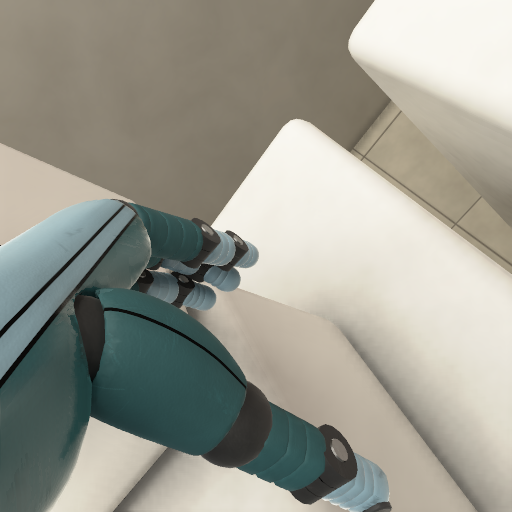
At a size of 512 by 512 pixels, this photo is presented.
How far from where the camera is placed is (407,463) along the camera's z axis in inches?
8.97

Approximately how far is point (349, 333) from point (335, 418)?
0.133 m

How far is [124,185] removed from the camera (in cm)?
130.7

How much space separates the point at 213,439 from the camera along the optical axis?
0.086 m

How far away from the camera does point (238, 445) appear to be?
0.089m

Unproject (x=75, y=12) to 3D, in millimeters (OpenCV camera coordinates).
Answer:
(-421, -568, 1004)

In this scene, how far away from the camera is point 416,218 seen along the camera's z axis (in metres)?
0.339

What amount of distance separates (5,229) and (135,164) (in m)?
1.150

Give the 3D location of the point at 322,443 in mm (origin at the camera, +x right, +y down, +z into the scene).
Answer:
(16, 45, 104)

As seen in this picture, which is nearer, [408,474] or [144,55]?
[408,474]

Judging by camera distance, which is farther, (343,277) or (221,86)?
(221,86)

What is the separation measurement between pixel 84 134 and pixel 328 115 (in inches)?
30.61

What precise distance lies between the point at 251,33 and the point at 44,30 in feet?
1.719

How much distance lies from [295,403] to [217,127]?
1211 millimetres

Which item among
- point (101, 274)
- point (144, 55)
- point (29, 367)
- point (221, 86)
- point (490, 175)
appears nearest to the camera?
point (29, 367)

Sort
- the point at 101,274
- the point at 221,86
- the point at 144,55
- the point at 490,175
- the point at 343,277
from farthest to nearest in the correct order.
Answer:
the point at 221,86 → the point at 144,55 → the point at 490,175 → the point at 343,277 → the point at 101,274

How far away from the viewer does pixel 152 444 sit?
0.659 feet

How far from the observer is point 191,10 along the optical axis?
43.22 inches

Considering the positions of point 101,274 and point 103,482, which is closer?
point 101,274

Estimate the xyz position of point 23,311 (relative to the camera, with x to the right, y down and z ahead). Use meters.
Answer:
(-0.036, 0.009, 0.066)

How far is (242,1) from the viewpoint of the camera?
1133 millimetres

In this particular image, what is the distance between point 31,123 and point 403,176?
3.579ft

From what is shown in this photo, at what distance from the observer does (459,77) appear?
1.141 feet
